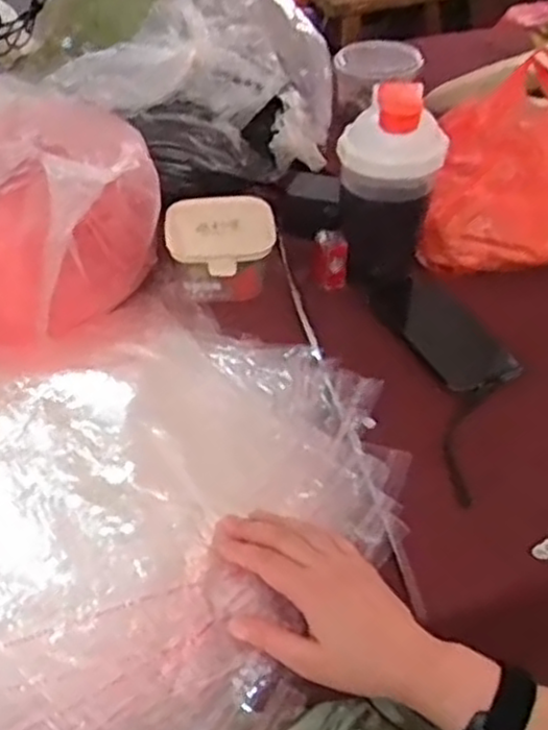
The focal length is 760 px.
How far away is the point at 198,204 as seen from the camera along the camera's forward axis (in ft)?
2.799

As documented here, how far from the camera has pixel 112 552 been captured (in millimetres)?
525

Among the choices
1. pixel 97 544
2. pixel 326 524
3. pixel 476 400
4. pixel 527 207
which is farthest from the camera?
pixel 527 207

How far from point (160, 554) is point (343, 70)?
89.6 cm

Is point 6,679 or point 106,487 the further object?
point 106,487

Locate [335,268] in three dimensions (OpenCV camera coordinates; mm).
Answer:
(64, -102, 846)

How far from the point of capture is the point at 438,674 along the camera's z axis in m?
0.479

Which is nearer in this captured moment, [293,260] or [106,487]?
[106,487]

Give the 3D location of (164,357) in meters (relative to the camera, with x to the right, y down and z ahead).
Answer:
(-0.101, -0.007, 0.693)

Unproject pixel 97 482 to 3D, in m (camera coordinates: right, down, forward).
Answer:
(-0.135, 0.090, 0.570)

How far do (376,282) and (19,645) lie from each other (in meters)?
0.563

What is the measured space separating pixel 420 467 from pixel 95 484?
377mm

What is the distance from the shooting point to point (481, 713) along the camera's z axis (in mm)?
461

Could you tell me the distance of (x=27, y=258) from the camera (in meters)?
0.714

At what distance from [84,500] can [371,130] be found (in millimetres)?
449

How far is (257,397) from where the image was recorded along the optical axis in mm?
660

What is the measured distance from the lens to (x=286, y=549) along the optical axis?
53.3 cm

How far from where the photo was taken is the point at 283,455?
2.020ft

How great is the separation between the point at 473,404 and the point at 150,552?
1.193 ft

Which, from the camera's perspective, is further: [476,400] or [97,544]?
[476,400]

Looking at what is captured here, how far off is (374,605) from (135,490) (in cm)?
19.3

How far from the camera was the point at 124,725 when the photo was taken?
0.443m

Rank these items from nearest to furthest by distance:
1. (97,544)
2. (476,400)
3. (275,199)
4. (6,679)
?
(6,679), (97,544), (476,400), (275,199)
